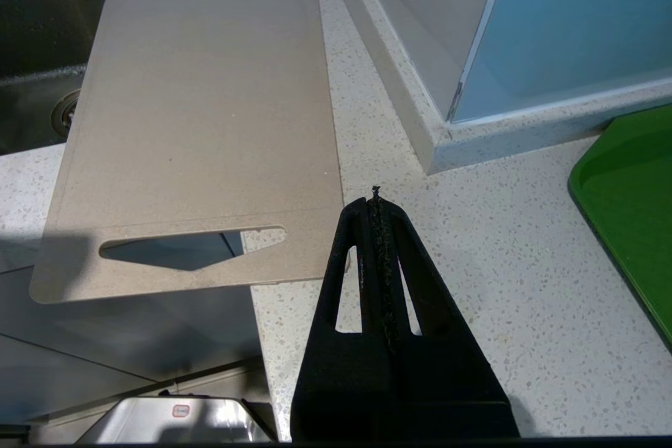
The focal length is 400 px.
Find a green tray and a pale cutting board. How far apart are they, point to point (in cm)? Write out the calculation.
Green tray: pixel (651, 173), depth ~ 34.6 cm
Pale cutting board: pixel (200, 156), depth ~ 36.0 cm
Gap across the image ~ 39.6 cm
Depth gap = 36.0 - 34.6 = 1.4 cm
Distance = sqrt(gap across the image**2 + depth gap**2) = sqrt(39.6**2 + 1.4**2) = 39.6 cm
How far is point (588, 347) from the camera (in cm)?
27.9
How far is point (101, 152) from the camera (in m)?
0.363
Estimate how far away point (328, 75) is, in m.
0.406
